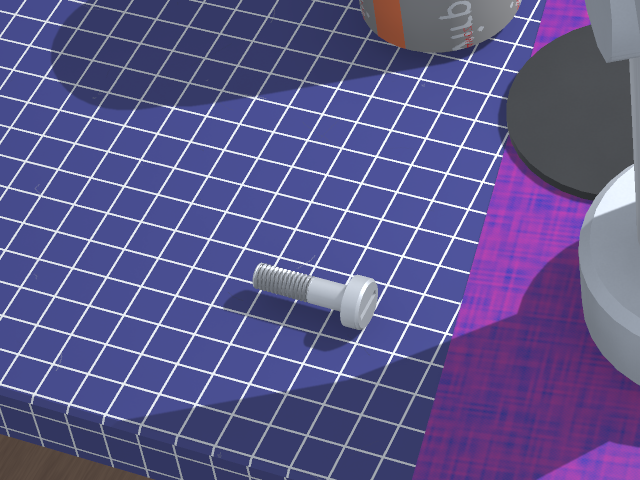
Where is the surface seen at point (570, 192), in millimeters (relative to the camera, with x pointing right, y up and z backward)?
(92, 18, -979)

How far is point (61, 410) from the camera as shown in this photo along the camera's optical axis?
943mm

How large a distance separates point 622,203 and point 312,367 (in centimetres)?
12.3

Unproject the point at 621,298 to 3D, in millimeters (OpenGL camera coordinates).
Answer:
(102, -20, -898)

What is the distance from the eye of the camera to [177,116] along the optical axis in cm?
103.1

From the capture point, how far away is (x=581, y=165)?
3.225 feet

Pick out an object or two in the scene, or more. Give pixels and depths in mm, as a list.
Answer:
- bolt [322, 292]: 945 mm

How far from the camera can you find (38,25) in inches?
42.34

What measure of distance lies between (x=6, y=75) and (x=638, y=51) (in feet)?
1.129

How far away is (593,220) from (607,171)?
6.0cm

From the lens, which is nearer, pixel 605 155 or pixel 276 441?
pixel 276 441

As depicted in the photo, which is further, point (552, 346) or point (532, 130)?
point (532, 130)

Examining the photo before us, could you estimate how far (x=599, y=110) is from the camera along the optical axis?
1001 mm

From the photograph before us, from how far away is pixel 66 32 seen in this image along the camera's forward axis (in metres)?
1.071

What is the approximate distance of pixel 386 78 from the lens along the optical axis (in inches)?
40.61

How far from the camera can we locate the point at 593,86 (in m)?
1.009

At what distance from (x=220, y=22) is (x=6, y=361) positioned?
0.601 feet

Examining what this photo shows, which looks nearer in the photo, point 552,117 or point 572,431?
point 572,431
